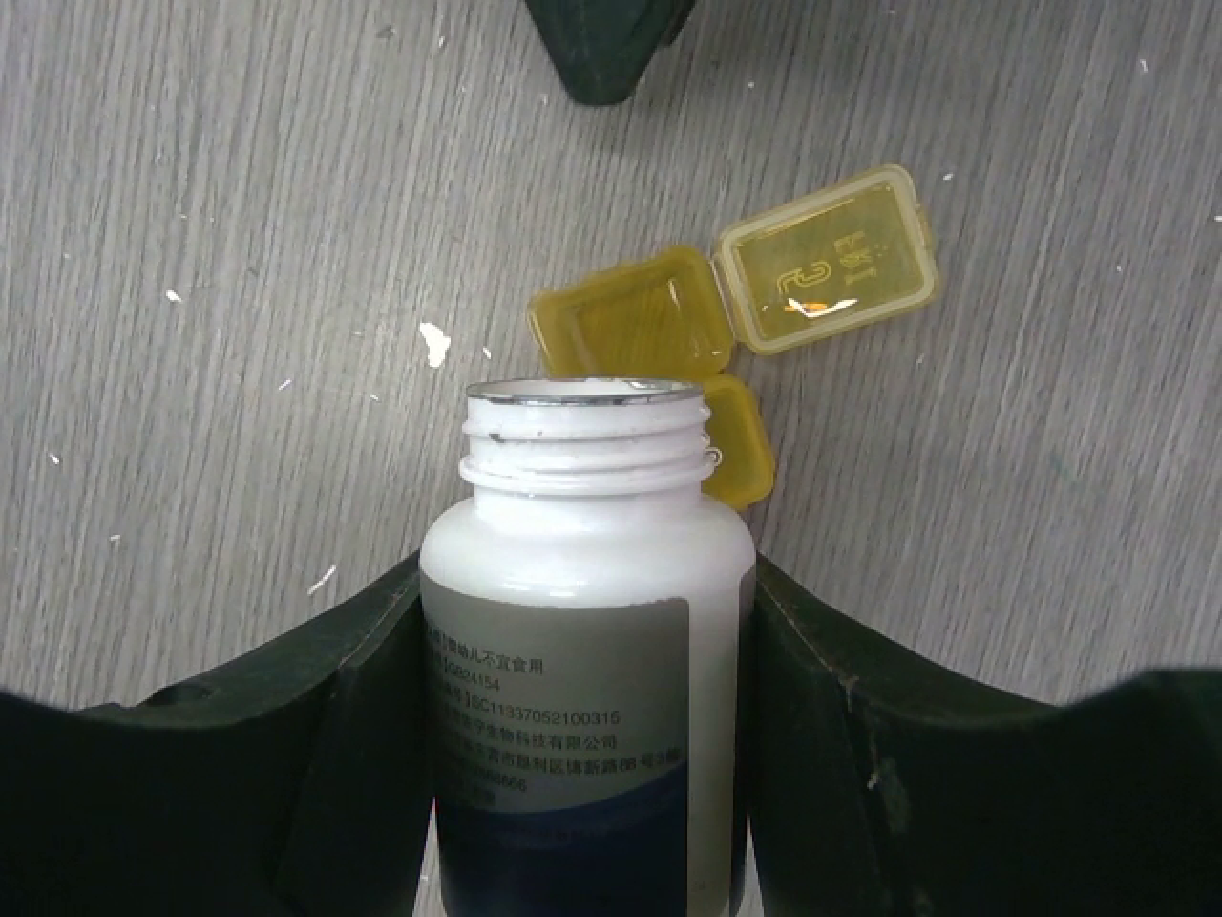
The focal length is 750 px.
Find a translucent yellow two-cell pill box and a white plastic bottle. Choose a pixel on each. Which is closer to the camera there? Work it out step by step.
Translucent yellow two-cell pill box: at (833, 262), depth ≈ 15.5 cm
White plastic bottle: at (587, 587), depth ≈ 9.2 cm
Depths: 9.2 < 15.5
Closer: white plastic bottle
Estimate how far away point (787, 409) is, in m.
0.186
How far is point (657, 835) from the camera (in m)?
0.098
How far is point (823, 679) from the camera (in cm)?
8.0
